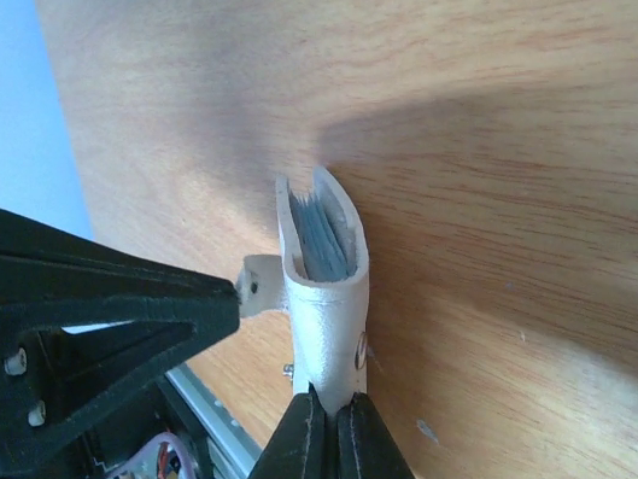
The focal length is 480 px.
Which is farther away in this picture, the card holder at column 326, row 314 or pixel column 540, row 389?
Pixel column 540, row 389
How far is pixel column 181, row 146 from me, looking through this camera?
9.9 in
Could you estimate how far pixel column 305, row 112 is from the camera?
5.9 in
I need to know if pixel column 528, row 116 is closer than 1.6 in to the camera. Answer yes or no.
No
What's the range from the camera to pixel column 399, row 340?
5.5 in
